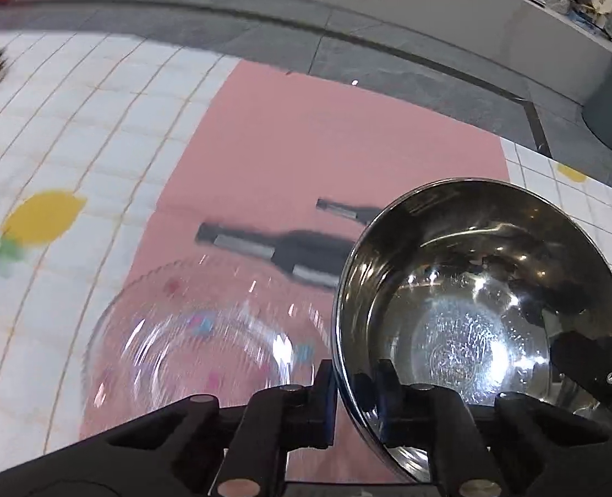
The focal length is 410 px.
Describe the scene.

A shiny metal bowl is held up by a black gripper beside a clear plate. Below them is a cloth with a pink area showing dark bottle shapes and white grid areas with yellow lemons. A grey tiled floor is visible beyond the cloth.

Is distance camera to the steel bowl at [480, 301] smaller than 9.3 in? Yes or no?

Yes

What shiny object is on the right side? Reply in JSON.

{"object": "metal bowl"}

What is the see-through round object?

a clear plate

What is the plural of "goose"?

geese

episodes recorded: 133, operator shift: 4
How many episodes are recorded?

133 episodes have been recorded.

